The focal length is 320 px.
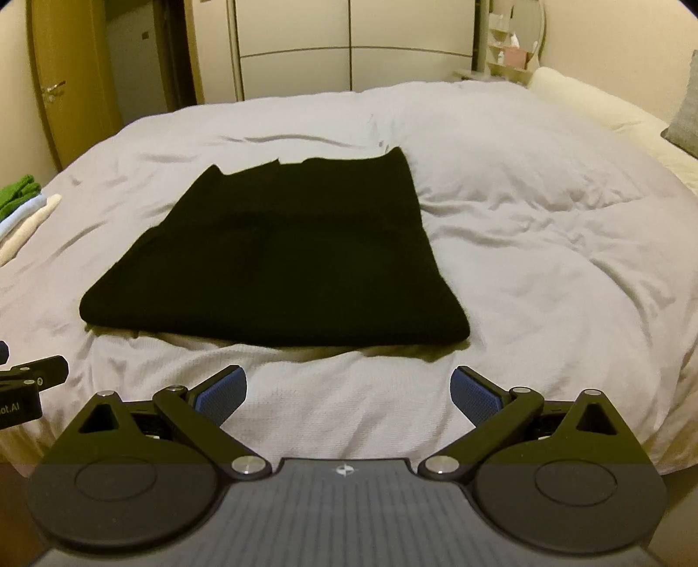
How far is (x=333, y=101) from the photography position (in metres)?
1.036

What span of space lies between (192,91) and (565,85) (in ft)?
11.643

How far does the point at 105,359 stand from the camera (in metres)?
0.264

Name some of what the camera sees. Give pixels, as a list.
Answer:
- cream pillow (611, 117)

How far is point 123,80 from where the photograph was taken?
2233mm

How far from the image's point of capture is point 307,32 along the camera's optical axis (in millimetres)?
1634

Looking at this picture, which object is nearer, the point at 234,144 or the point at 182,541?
the point at 182,541

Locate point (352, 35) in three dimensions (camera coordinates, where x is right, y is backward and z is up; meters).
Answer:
(0.021, -1.651, 1.747)

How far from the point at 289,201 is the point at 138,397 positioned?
1.130 feet

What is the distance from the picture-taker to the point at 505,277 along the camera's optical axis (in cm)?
33.9

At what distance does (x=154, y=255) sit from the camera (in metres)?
0.353

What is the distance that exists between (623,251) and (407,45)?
6.929 feet

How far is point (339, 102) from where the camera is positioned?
3.359 feet

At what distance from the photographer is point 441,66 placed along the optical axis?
5.831 feet

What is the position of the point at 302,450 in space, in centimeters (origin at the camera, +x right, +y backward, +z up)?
(-3.4, -22.0, -11.4)

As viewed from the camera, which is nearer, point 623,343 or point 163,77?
point 623,343

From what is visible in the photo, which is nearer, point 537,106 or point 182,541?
point 182,541

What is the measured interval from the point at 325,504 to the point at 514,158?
24.76 inches
